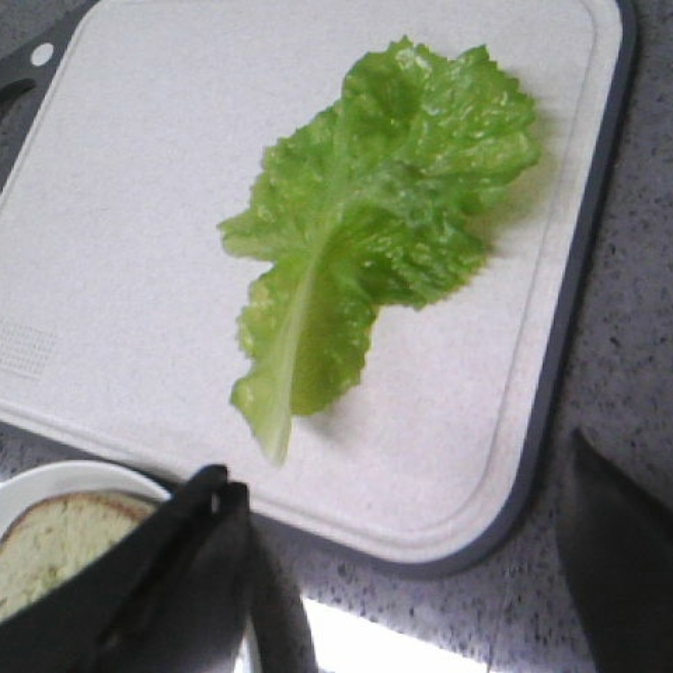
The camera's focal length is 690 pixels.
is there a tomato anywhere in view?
no, there's no tomato in view.

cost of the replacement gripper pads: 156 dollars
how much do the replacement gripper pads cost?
they cost 156 dollars.

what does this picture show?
a green lettuce leaf lies on a pale cutting board with a dark edge on a speckled grey counter, with a slice of bread in a white dish at the lower left and dark gripper fingers at the bottom.

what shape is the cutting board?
it looks like a rectangle with rounded corners.

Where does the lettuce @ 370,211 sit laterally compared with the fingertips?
1.0 cm left.

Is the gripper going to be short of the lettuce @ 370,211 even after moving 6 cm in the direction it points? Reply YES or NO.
YES.

